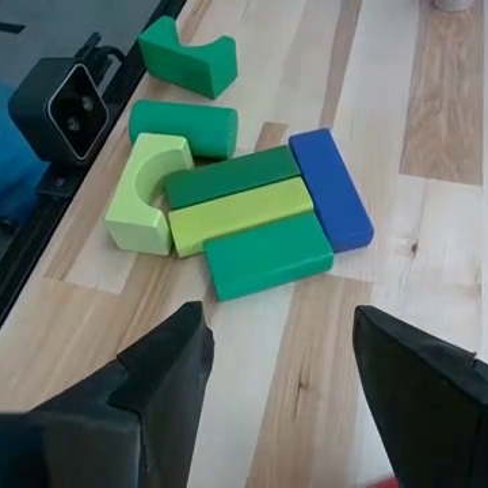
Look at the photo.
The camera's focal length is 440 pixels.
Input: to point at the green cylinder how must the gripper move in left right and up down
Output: Correction is 33 millimetres left and 33 millimetres up.
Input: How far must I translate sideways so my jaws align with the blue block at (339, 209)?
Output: Just about 40 millimetres right.
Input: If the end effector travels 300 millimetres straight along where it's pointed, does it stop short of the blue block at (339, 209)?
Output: No
